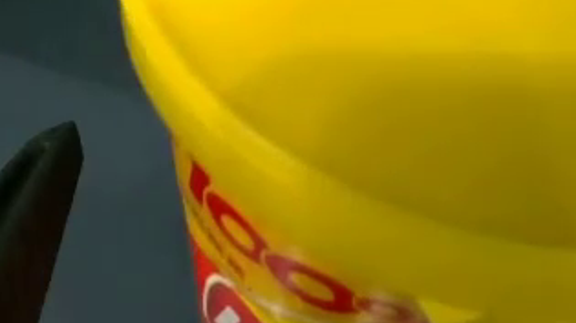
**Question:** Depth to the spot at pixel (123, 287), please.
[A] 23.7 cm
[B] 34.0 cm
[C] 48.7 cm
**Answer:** [A] 23.7 cm

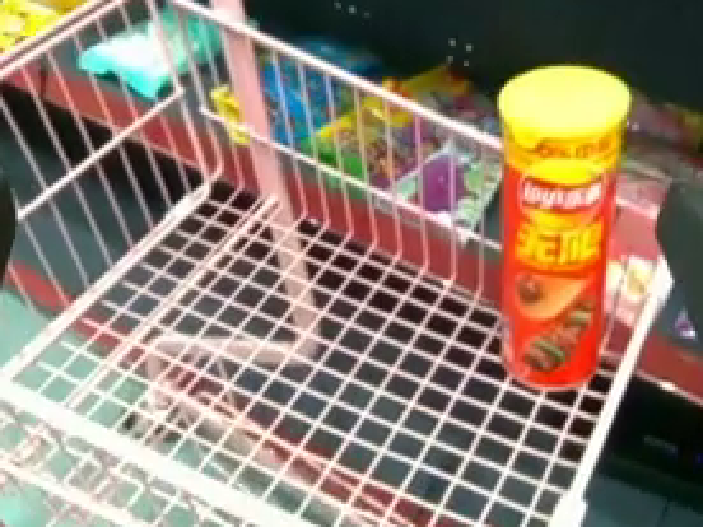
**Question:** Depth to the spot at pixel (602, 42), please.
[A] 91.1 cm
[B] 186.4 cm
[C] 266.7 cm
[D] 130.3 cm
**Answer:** [A] 91.1 cm

